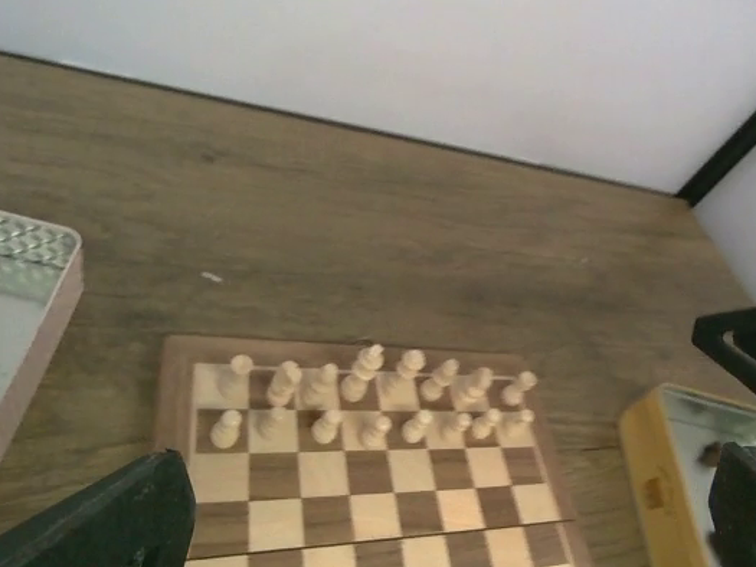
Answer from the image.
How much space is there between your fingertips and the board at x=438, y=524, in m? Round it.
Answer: 0.30
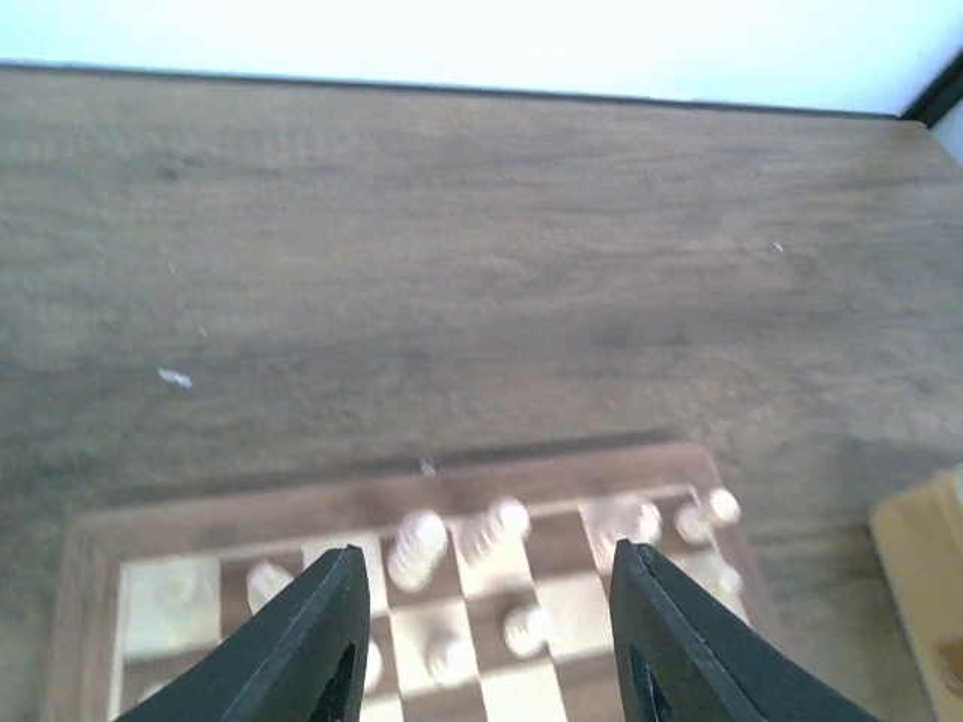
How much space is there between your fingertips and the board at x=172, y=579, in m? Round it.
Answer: 0.18
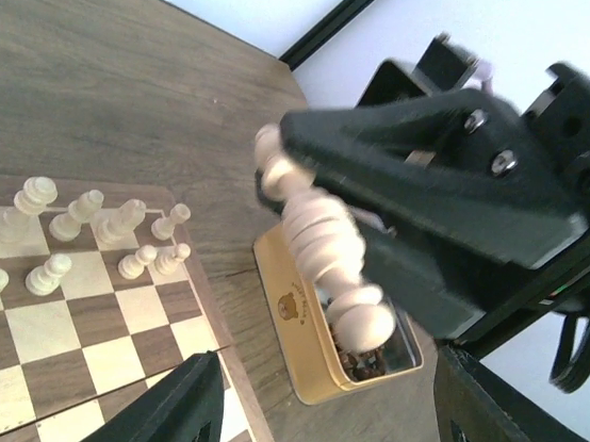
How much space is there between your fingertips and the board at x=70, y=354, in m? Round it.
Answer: 0.20
